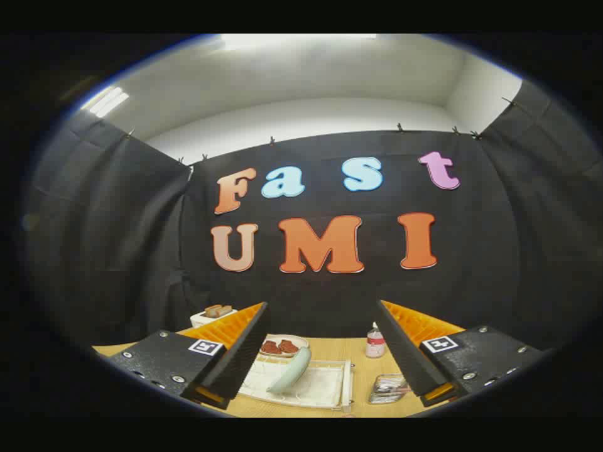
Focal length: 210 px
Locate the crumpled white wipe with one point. I'd need a view that shows the crumpled white wipe, and this one doesn't.
what is distance between the point at (335, 174) and the point at (196, 172)
Answer in cm. Reply in plain English. The vector from the point at (335, 174) to the point at (196, 172) has a length of 97.6 centimeters.
